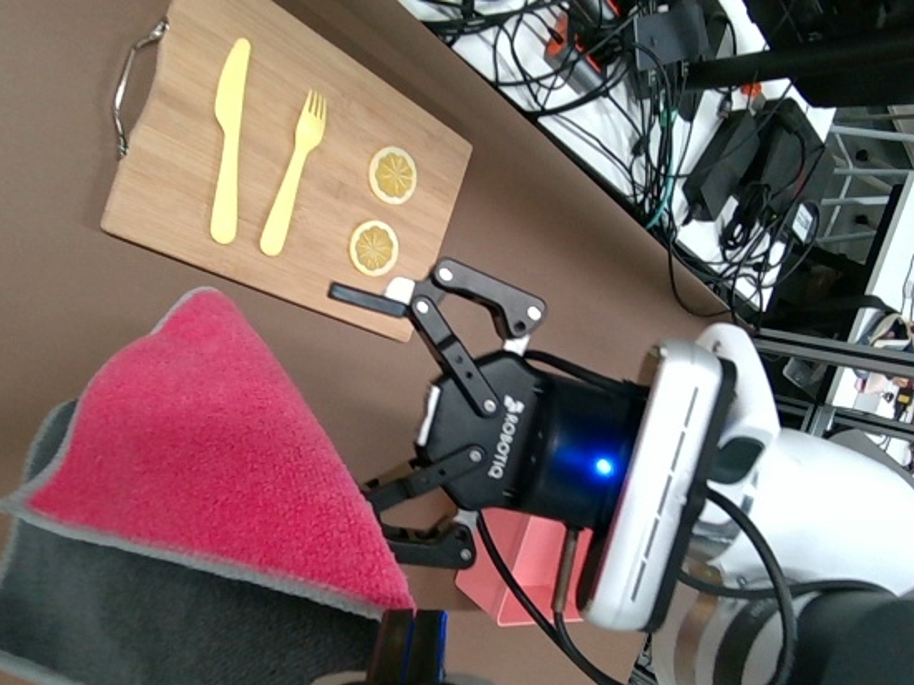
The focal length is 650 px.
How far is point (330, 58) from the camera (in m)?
0.621
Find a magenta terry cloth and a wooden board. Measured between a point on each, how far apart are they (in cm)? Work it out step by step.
Magenta terry cloth: pixel (194, 460), depth ~ 20.3 cm
Wooden board: pixel (158, 208), depth ~ 55.2 cm
Gap in the image plane ~ 25.6 cm
Depth gap = 55.2 - 20.3 = 34.9 cm
Straight-line distance = sqrt(gap in the image plane**2 + depth gap**2) = sqrt(25.6**2 + 34.9**2) = 43.3 cm
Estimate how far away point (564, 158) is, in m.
0.873
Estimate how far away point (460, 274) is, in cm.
29.7
